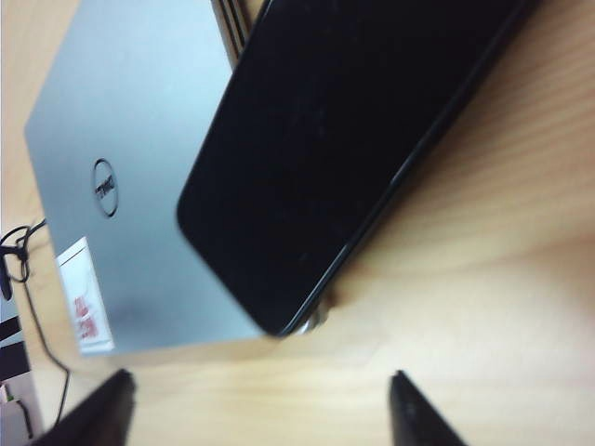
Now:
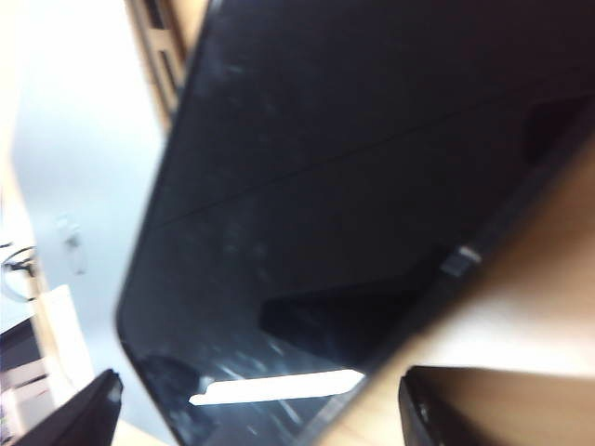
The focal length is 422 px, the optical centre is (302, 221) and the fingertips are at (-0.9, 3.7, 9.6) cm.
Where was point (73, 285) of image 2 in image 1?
[97, 232]
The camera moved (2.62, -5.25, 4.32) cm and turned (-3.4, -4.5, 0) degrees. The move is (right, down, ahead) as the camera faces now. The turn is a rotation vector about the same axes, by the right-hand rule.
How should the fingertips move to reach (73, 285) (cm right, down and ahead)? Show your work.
Match in image 1: (97, 232)
Lens distortion: small
Corrected for the turn = (97, 232) rotated by (3.4, 4.5, 0) degrees = (137, 207)
Shift in y = 207 − 285 = -78 px
Pixels from centre = 207 − 221 = -14 px
Depth = (focal length × move down − pixels from centre × move ahead) / shift = (422 × (-5.25) − (-14) × 4.32) / (-78) = (-2215.5 − (-60.48)) / (-78) = -2155.02 / (-78) = 27.6 cm
Right of the camera = (x − centre x) × depth / focal length = (73 − 302) × 27.6 / 422 = -15.0 cm
Down from the camera = (y − centre y) × depth / focal length = (285 − 221) × 27.6 / 422 = 4.2 cm
From the fingertips = (right, down, depth) − fingertips = (-15.0, 4.2, 27.6) − (-0.9, 3.7, 9.6) = (-14.1, 0.5, 18.0) cm
If I closed now, would that point be between the fingertips? no
